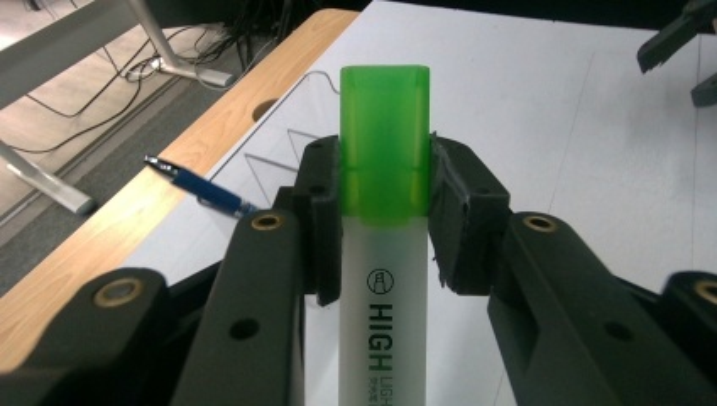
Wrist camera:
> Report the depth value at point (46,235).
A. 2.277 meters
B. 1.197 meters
B.
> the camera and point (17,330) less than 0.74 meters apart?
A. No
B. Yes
B.
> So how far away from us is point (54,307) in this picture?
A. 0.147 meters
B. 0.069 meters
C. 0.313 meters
C.
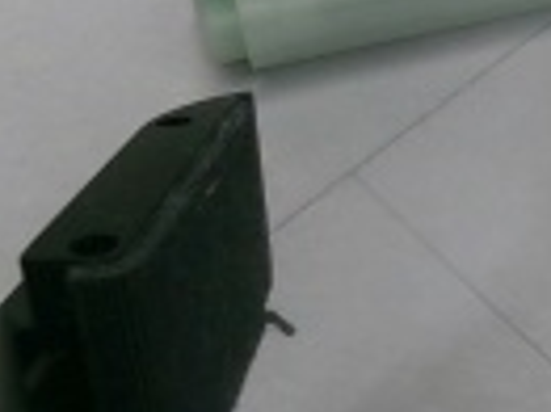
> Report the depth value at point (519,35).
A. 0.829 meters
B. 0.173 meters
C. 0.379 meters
B.
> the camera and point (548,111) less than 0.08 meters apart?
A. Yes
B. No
B.
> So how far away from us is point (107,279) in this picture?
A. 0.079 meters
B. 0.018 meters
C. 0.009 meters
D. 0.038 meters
A.
